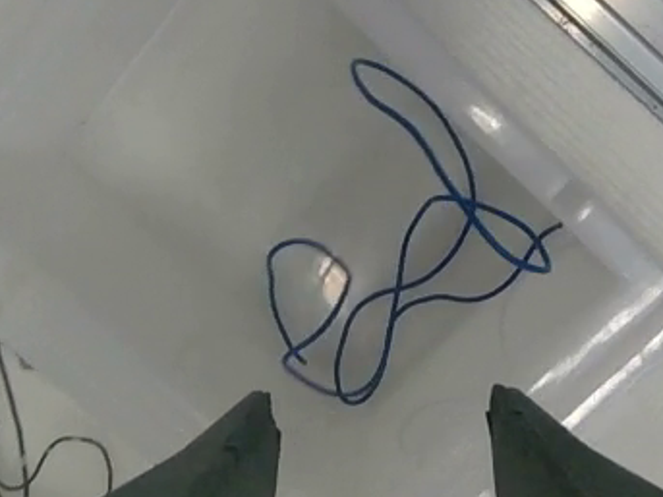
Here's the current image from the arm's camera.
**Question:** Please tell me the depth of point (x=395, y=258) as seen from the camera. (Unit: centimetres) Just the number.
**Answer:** 26.5

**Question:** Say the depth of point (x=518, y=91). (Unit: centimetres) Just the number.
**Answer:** 24.9

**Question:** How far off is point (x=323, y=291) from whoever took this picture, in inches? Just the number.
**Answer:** 10.7

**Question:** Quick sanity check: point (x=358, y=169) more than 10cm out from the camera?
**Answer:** Yes.

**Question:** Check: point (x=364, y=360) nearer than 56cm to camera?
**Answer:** Yes.

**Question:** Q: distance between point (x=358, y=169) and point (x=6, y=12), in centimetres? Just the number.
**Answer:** 12.9

